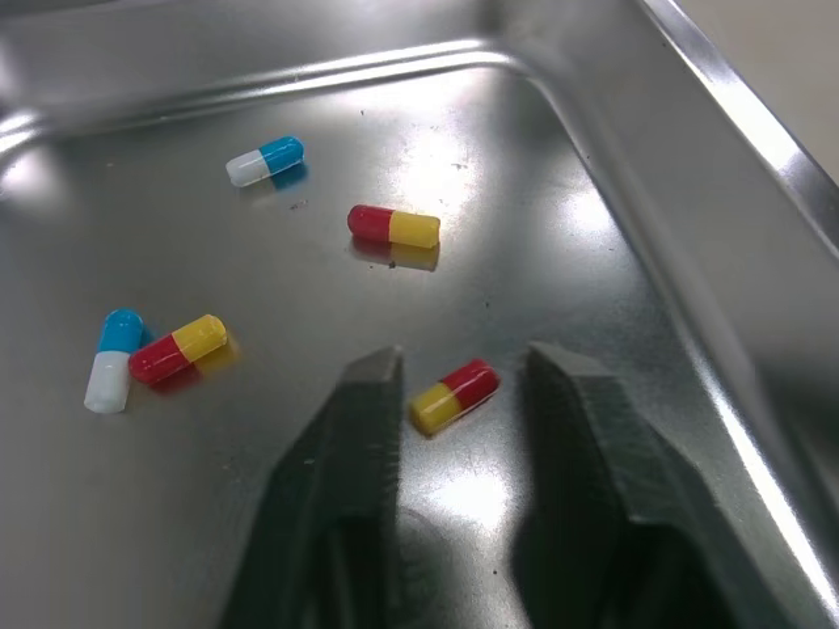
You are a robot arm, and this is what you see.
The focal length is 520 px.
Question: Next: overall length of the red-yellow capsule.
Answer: 1.8 centimeters.

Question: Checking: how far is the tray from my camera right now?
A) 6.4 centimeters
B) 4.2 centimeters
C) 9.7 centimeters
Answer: C)

